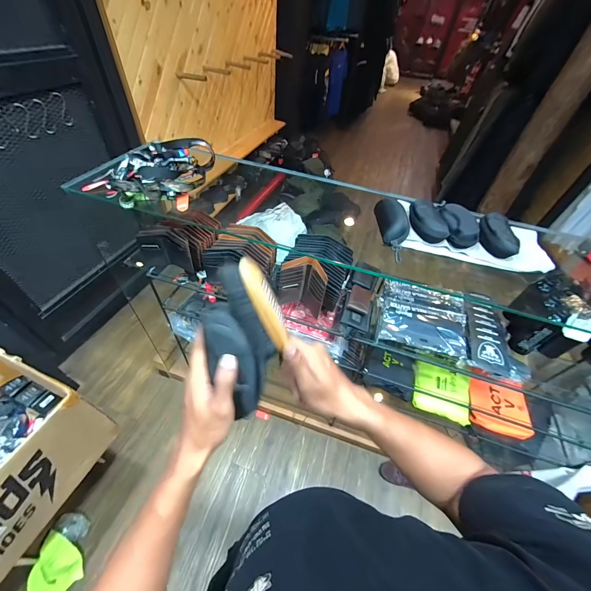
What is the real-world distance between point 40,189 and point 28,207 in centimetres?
9.0

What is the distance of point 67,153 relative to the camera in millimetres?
1222

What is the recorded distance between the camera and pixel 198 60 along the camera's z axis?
177.6 cm

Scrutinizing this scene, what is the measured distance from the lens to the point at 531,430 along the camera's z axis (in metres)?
0.924

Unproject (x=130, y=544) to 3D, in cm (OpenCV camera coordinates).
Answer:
(-18.0, 27.1, 29.6)

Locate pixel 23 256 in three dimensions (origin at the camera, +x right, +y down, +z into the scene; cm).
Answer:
(-119.1, -17.3, 119.1)

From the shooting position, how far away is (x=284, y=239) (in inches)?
83.30

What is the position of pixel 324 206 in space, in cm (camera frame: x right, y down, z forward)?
(24.9, -76.3, 232.5)

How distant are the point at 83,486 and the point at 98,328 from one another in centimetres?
83.8

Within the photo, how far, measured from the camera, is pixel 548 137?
196.4cm

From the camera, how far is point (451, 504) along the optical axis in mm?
369

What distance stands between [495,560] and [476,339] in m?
0.749

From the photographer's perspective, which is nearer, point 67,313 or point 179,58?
point 67,313

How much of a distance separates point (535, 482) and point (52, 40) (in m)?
1.903

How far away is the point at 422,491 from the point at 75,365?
70.63 inches

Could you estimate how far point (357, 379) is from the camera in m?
1.035

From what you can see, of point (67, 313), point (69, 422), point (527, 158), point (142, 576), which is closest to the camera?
point (142, 576)

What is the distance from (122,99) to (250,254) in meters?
1.253

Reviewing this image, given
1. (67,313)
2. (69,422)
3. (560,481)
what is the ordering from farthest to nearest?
(67,313)
(560,481)
(69,422)

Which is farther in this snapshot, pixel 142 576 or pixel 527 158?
pixel 527 158

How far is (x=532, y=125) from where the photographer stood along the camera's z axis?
2.023 meters

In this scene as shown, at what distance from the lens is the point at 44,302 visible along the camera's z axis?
4.350 feet

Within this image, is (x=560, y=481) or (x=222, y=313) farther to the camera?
(x=560, y=481)
